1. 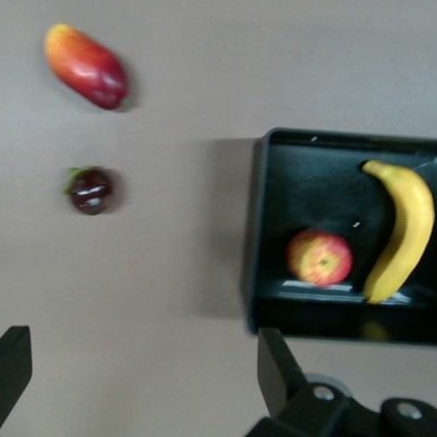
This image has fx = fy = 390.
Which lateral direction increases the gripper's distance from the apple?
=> left
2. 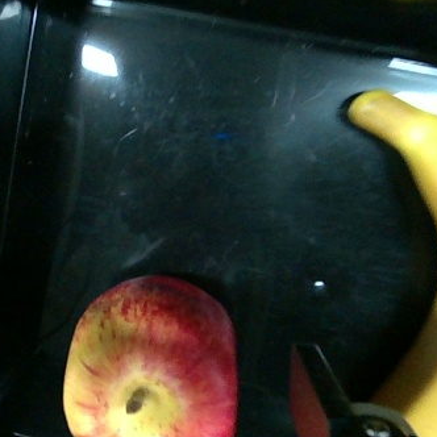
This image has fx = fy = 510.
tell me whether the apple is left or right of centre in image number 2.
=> left
